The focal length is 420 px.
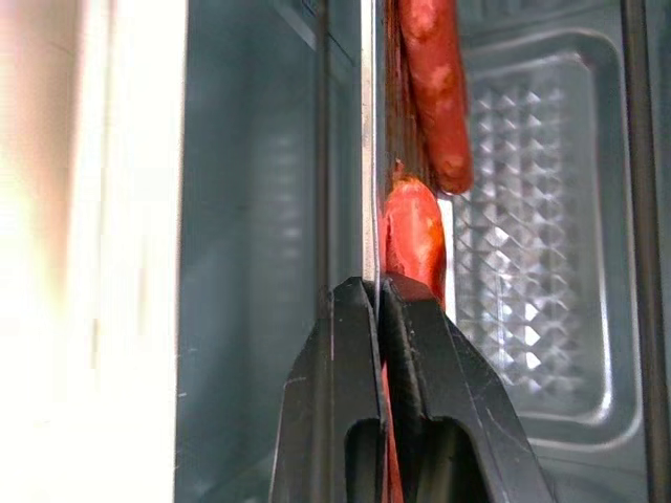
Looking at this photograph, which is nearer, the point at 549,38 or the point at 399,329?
the point at 399,329

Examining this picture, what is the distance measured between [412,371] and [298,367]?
0.018 metres

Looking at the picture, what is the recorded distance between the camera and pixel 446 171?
17.1 centimetres

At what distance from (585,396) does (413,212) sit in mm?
210

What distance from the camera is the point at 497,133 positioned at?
0.269m

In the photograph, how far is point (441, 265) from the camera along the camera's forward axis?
108 millimetres

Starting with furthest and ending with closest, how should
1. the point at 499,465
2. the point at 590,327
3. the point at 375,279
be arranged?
the point at 590,327 → the point at 375,279 → the point at 499,465

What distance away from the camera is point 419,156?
15.5 cm

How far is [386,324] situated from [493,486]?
33 millimetres

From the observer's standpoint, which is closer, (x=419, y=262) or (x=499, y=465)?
(x=499, y=465)

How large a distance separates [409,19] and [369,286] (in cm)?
8.9

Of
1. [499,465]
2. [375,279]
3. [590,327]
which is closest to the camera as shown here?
[499,465]

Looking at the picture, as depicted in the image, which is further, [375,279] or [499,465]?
[375,279]

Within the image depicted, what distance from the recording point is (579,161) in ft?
0.818

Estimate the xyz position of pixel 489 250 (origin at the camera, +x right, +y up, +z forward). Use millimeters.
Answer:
(101, 0, 263)

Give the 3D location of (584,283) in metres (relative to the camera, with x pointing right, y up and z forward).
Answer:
(0.151, -0.019, 0.244)

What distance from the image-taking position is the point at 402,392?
0.220 ft

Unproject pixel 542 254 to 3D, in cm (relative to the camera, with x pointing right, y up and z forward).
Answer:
(13.1, -0.2, 25.4)

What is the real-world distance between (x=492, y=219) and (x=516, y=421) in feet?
0.730

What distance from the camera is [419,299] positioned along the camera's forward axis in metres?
0.078

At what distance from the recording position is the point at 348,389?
0.061 metres

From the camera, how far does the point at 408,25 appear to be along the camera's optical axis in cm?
12.7

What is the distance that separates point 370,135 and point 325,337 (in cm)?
5.6
